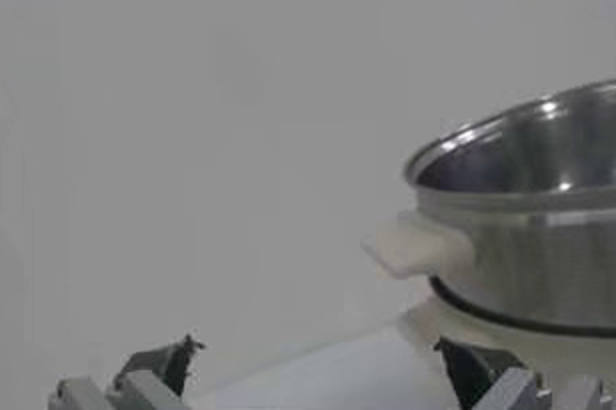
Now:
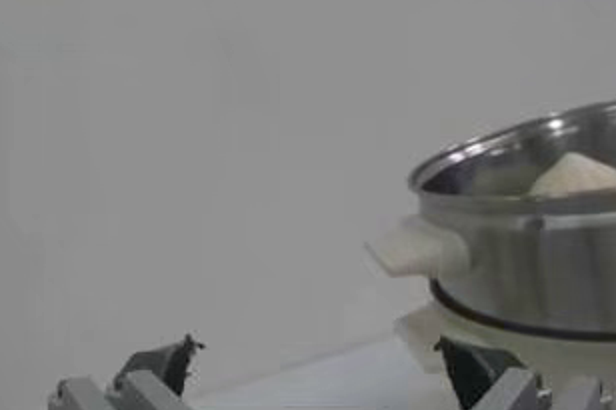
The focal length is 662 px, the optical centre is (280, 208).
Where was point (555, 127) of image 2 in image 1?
[547, 110]
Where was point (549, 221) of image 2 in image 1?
[552, 217]
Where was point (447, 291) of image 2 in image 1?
[448, 287]
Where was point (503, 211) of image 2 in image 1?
[505, 208]
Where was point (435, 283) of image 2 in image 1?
[435, 279]
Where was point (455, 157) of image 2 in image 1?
[447, 145]
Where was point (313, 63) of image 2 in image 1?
[296, 52]
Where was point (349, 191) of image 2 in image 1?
[338, 180]
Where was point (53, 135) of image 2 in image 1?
[33, 137]
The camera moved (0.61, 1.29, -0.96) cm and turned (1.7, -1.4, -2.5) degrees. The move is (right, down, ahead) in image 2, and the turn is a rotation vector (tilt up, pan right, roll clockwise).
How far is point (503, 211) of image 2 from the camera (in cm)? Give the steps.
Same point in image 1: (505, 208)
Lens distortion: small
Without the rotation = (505, 208) rotated by (-1.7, 1.4, 2.5) degrees = (523, 238)
Parallax in y = 238 - 211 = 27 px
Pixels from centre = 238 - 208 = 30 px
Depth = (focal length * move down - pixels from centre * move ahead) / parallax = (662 * 1.29 - 30 * (-0.96)) / 27 = (853.98 - (-28.8)) / 27 = 882.78 / 27 = 32.7 cm
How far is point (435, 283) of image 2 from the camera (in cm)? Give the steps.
Same point in image 1: (435, 279)
Lens distortion: small
Without the rotation = (435, 279) rotated by (-1.7, 1.4, 2.5) degrees = (449, 307)
Parallax in y = 307 - 283 = 24 px
Pixels from centre = 307 - 208 = 99 px
Depth = (focal length * move down - pixels from centre * move ahead) / parallax = (662 * 1.29 - 99 * (-0.96)) / 24 = (853.98 - (-95.04)) / 24 = 949.02 / 24 = 39.5 cm
